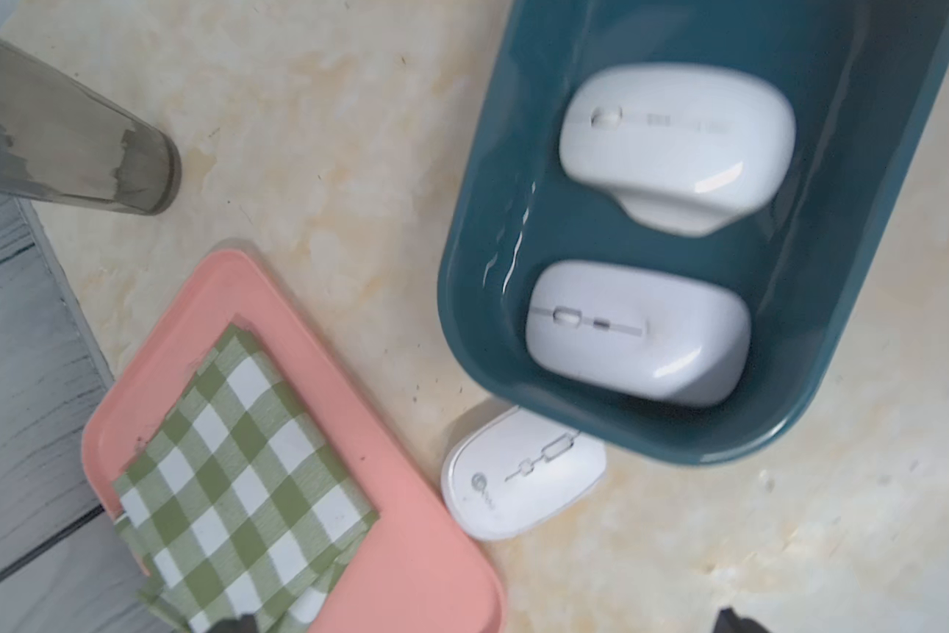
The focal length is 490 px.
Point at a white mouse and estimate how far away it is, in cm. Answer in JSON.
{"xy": [681, 136], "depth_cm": 22.5}
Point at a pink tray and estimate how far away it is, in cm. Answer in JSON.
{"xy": [416, 608], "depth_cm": 30.5}
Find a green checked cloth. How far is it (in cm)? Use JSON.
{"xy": [249, 516], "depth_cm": 31.7}
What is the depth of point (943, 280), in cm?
22.4
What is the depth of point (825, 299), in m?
0.199
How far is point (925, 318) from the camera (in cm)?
22.6
